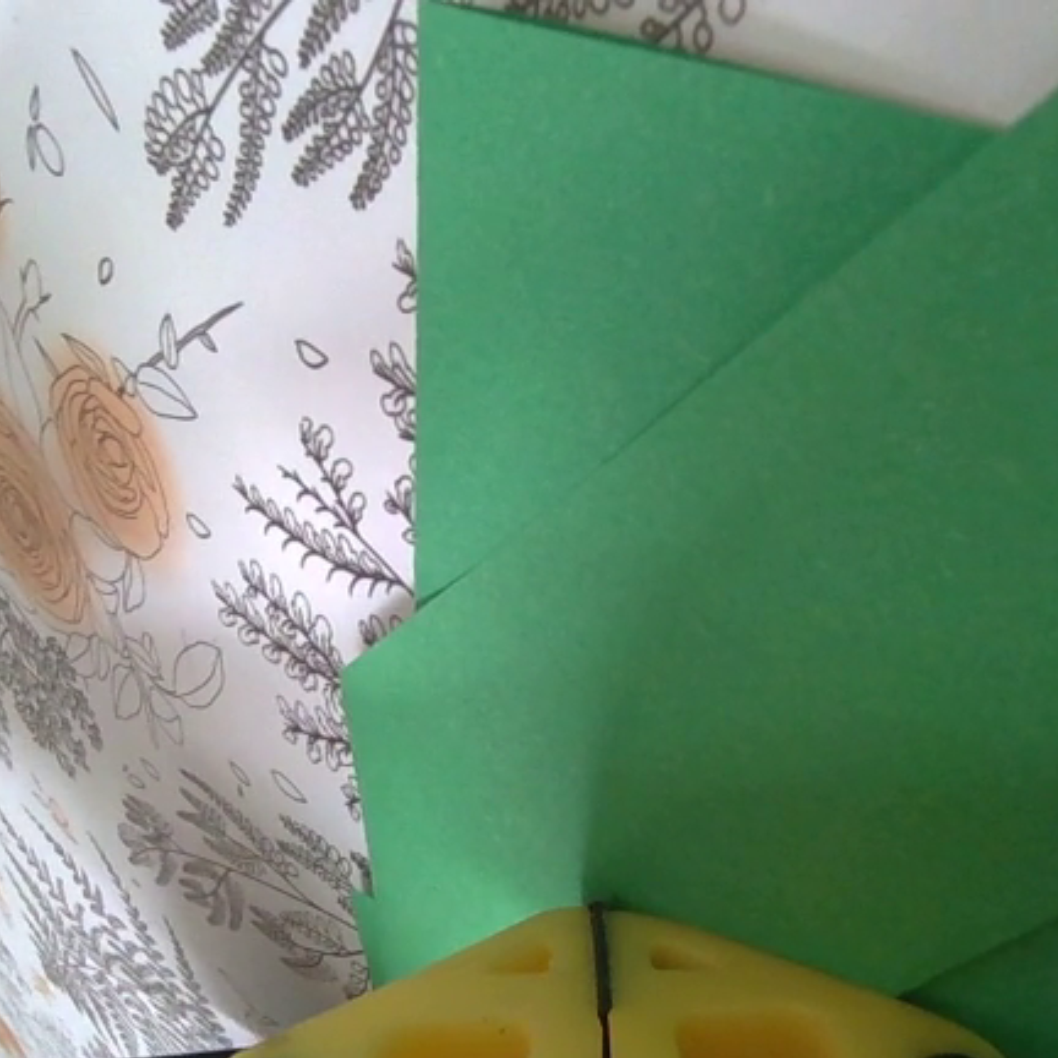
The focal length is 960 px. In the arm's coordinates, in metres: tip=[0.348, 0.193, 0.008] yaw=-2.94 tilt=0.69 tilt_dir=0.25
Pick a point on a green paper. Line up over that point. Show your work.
Green paper: pixel (961, 611)
Spot straight below the gripper: (611, 946)
Error right in the image ≈ 0.028 m
Error up in the image ≈ 0.046 m
Image right, in the arm's axes = (cos(yaw), sin(yaw)) = (cos(-2.94), sin(-2.94)) = (-0.980, -0.200)
Image up, in the arm's axes = (-sin(yaw), cos(yaw)) = (0.200, -0.980)
Move = error right * image right + error up * image up = 0.028 * (-0.980, -0.200) + 0.046 * (0.200, -0.980) = (-0.018, -0.051) m
New position = tip + move = (0.348, 0.193) + (-0.018, -0.051) = (0.330, 0.142) m
Length of the move = sqrt((-0.018)^2 + (-0.051)^2) = 0.054 m
Already lined up (within 0.02 m)? 0.054 >= 0.02, so no
